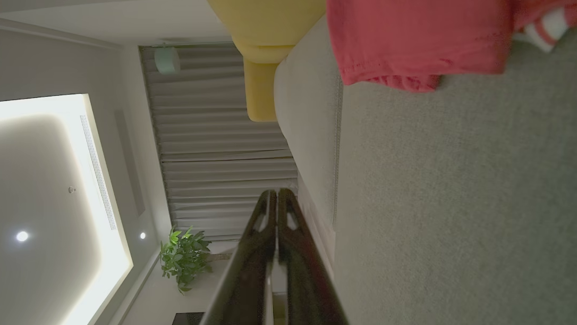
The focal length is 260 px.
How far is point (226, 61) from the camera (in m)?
3.442
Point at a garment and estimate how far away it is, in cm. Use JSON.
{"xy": [426, 19], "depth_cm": 13.4}
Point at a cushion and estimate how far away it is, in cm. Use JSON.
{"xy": [308, 87], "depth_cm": 71.2}
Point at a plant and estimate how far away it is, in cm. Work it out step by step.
Location: (185, 252)
Endpoints: (169, 236), (199, 272)
Span in the image = sqrt((199 - 169)^2 + (272 - 236)^2) = 47 px
Actual span ≈ 64.7 cm
Distance = focal length * actual span / span in the image = 260 * 64.7 / 47 = 357.9 cm
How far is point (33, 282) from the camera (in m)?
2.201
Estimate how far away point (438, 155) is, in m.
0.166
